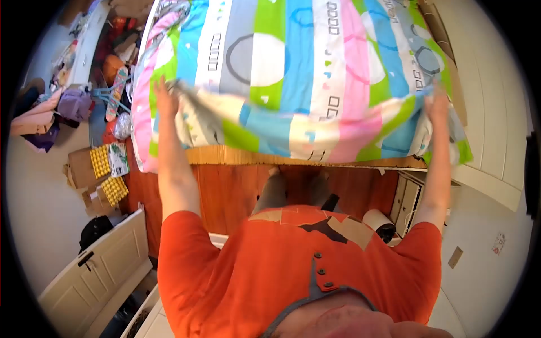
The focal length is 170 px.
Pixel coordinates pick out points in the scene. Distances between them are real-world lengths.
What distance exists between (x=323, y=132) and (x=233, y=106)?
279 millimetres

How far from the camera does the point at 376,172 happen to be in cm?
116.5

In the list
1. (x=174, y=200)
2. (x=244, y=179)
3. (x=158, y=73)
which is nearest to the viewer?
(x=174, y=200)

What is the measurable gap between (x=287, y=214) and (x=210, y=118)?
560 millimetres

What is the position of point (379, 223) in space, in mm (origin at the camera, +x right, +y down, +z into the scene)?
(827, 369, 1132)

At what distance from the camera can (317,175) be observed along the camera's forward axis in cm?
122.0

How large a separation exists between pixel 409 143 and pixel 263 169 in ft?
3.102

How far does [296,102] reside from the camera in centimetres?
71.5

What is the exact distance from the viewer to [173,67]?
69.1cm

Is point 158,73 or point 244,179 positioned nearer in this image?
point 158,73

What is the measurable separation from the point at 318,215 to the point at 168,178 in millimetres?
299

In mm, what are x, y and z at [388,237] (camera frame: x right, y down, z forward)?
(877, 471, 1049)

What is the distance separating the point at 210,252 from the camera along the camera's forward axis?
0.730ft

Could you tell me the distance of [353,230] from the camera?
0.279 metres

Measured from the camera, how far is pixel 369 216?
3.949ft

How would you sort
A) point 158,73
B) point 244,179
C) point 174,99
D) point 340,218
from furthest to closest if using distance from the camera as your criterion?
point 244,179
point 158,73
point 174,99
point 340,218

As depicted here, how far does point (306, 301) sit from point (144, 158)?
3.304 feet

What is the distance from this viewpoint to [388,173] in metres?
1.171

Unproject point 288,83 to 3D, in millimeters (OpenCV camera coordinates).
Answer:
(68, -407, 689)

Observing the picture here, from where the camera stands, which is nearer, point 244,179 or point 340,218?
point 340,218

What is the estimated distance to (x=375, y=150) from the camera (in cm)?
68.8

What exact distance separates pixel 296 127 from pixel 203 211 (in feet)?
4.062

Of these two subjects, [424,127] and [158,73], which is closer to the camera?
[424,127]
